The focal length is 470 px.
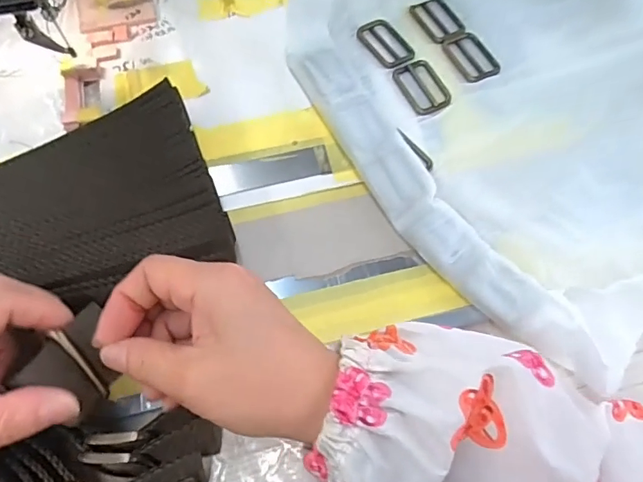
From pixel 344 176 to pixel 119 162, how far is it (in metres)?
0.139

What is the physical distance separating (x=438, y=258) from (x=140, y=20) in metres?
0.288

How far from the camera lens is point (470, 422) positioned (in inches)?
7.33

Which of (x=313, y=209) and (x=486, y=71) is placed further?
(x=486, y=71)

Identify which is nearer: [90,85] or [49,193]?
[49,193]

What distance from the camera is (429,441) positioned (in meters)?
0.173

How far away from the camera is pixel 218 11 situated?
37.3 cm

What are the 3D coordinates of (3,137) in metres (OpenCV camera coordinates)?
(-0.213, -0.069, 0.316)

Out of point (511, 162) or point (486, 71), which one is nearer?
point (511, 162)

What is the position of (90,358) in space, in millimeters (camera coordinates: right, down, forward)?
(-104, 53, 214)

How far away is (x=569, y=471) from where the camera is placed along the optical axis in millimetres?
172

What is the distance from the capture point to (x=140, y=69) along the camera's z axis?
34.7 cm

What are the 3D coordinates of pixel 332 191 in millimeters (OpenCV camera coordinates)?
(7, -33, 314)

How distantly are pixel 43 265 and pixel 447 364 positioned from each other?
20.8cm

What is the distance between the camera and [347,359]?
7.63 inches

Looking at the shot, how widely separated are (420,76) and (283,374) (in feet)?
0.831

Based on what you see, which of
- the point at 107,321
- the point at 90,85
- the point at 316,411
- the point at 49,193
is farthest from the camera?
the point at 90,85

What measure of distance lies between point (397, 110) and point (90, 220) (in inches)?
8.37

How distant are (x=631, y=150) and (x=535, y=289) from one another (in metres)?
0.120

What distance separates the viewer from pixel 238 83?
0.345 m

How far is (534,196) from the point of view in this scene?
30.5 centimetres

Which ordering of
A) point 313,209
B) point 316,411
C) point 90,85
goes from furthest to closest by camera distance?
point 90,85 → point 313,209 → point 316,411

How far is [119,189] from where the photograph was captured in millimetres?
266
